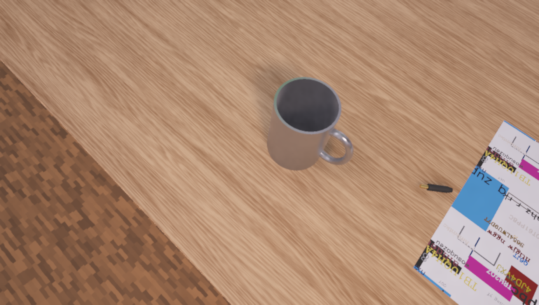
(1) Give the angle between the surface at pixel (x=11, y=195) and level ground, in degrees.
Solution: 0 degrees
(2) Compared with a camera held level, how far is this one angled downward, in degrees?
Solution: 64 degrees
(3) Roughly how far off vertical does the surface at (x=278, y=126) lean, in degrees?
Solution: 0 degrees
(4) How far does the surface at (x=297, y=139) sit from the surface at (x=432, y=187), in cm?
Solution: 21.5 cm
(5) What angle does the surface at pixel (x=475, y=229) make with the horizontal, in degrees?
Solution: 0 degrees
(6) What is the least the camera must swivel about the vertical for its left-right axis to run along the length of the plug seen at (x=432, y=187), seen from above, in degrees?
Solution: 6 degrees
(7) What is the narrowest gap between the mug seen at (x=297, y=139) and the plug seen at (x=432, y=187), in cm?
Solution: 11.9 cm
